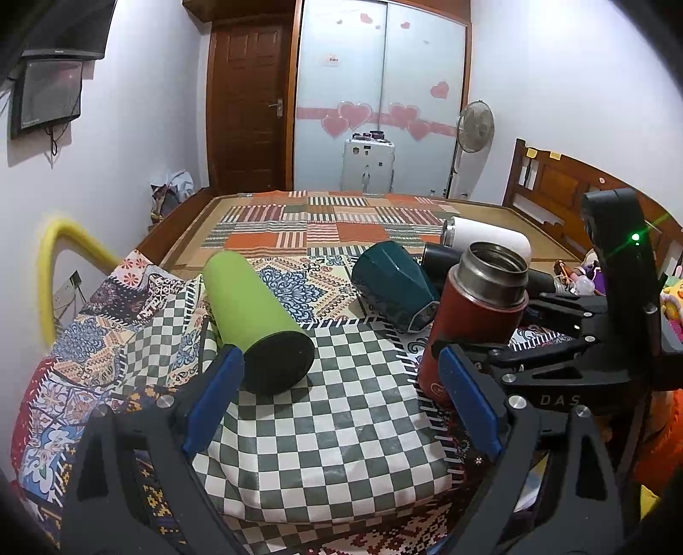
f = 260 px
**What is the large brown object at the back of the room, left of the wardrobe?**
It is a closed wooden door.

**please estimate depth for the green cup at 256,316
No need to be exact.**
approximately 0.2 m

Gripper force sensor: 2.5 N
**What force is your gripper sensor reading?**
2.5 N

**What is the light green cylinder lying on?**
A patterned, checkered cloth.

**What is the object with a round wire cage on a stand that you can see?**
It is an electric fan.

